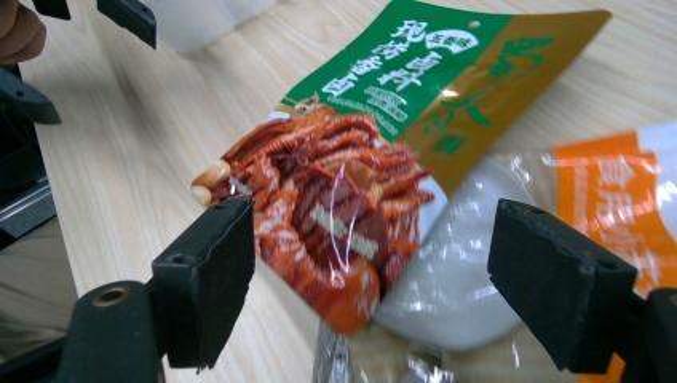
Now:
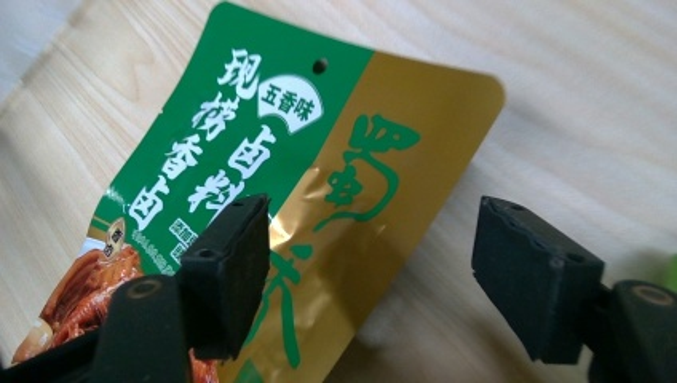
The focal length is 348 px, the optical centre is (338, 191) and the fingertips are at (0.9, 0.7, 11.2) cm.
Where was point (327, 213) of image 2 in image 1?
[489, 79]
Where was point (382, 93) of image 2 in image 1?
[523, 29]
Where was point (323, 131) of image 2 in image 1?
[479, 50]
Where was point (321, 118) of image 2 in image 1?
[478, 45]
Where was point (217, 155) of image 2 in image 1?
[396, 64]
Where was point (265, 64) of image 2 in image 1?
[430, 26]
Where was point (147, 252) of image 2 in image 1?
[344, 104]
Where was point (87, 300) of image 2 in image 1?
[276, 140]
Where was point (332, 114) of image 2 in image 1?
[486, 42]
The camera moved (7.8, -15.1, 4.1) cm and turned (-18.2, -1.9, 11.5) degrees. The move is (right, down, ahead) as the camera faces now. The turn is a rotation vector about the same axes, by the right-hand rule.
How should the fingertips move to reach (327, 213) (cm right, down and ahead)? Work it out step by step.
In image 1: (489, 79)
Lens distortion: small
Without the rotation = (489, 79) rotated by (18.2, 1.9, -11.5) degrees = (491, -103)
Shift in y = -103 - 213 = -316 px
Pixels from centre = -103 - 191 = -294 px
Depth = (focal length · move down - pixels from centre · move ahead) / shift = (348 · (-15.1) - (-294) · 4.1) / (-316) = (-5254.8 - (-1205.4)) / (-316) = -4049.4 / (-316) = 12.8 cm
Right of the camera = (x - centre x) · depth / focal length = (327 - 338) · 12.8 / 348 = -0.4 cm
Down from the camera = (y - centre y) · depth / focal length = (213 - 191) · 12.8 / 348 = 0.8 cm
From the fingertips = (right, down, depth) - fingertips = (-0.4, 0.8, 12.8) - (0.9, 0.7, 11.2) = (-1.3, 0.1, 1.6) cm
Between the fingers? maybe
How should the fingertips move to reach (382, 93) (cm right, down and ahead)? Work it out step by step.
In image 1: (523, 29)
Lens distortion: small
Without the rotation = (523, 29) rotated by (18.2, 1.9, -11.5) degrees = (531, -191)
Shift in y = -191 - 93 = -284 px
Pixels from centre = -191 - 191 = -382 px
Depth = (focal length · move down - pixels from centre · move ahead) / shift = (348 · (-15.1) - (-382) · 4.1) / (-284) = (-5254.8 - (-1566.2)) / (-284) = -3688.6 / (-284) = 13.0 cm
Right of the camera = (x - centre x) · depth / focal length = (382 - 338) · 13.0 / 348 = 1.6 cm
Down from the camera = (y - centre y) · depth / focal length = (93 - 191) · 13.0 / 348 = -3.7 cm
From the fingertips = (right, down, depth) - fingertips = (1.6, -3.7, 13.0) - (0.9, 0.7, 11.2) = (0.7, -4.4, 1.8) cm
Between the fingers? no
